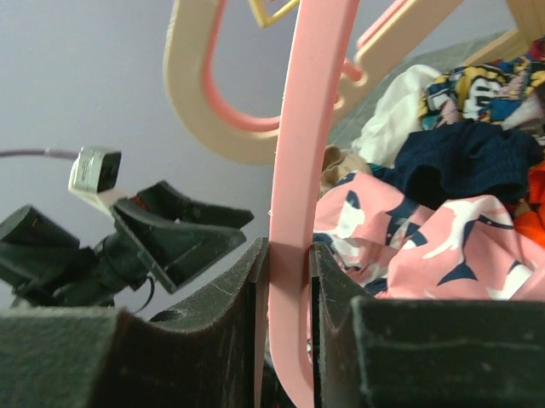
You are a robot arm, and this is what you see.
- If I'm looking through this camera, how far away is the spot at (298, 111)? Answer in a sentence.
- The picture puts the spot at (298, 111) at a depth of 113 mm.
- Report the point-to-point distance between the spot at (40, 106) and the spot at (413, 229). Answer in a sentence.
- Between the spot at (40, 106) and the spot at (413, 229), the distance is 675 mm.
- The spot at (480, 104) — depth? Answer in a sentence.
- The spot at (480, 104) sits 491 mm from the camera.
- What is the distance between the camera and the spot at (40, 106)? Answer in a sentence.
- Along the camera's viewing axis, the spot at (40, 106) is 697 mm out.
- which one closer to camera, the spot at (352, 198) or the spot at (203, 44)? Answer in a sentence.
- In the depth comparison of the spot at (352, 198) and the spot at (203, 44), the closer one is the spot at (203, 44).
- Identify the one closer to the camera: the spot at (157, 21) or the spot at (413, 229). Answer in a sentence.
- From the camera's viewpoint, the closer of the spot at (157, 21) and the spot at (413, 229) is the spot at (413, 229).
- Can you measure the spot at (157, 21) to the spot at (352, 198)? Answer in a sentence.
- The real-world distance between the spot at (157, 21) and the spot at (352, 198) is approximately 578 mm.
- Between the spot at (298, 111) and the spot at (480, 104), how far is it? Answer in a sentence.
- From the spot at (480, 104) to the spot at (298, 111) it is 486 mm.
